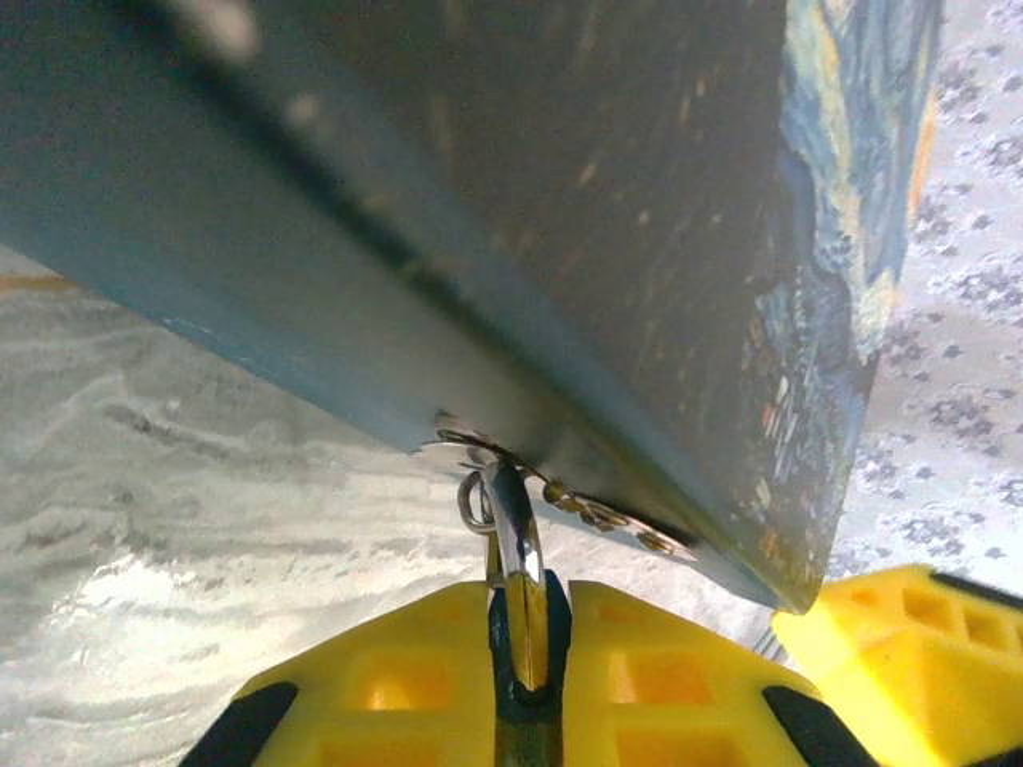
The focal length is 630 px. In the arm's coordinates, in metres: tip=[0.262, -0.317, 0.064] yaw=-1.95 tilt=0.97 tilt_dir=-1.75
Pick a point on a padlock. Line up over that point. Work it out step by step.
Padlock: pixel (513, 536)
Spot straight below the gripper: (318, 527)
Offset right in the picture ~ -0.007 m, ignoring height (the point only appears right of the landing spot because of the viewpoint)
Offset up in the picture ~ 0.019 m
Picture right, in the arm's axes = (cos(yaw), sin(yaw)) = (cos(-1.95), sin(-1.95)) = (-0.370, -0.929)
Picture up, in the arm's axes = (-sin(yaw), cos(yaw)) = (0.929, -0.370)
Move = offset right * picture right + offset up * picture up = -0.007 * (-0.370, -0.929) + 0.019 * (0.929, -0.370) = (0.020, -0.001) m
Target = tip + move = (0.262, -0.317) + (0.020, -0.001) = (0.282, -0.318) m
Length of the move = sqrt(0.020**2 + (-0.001)**2) = 0.02002 m
Already lined up (within 0.02 m)? 0.02002 >= 0.02, so no
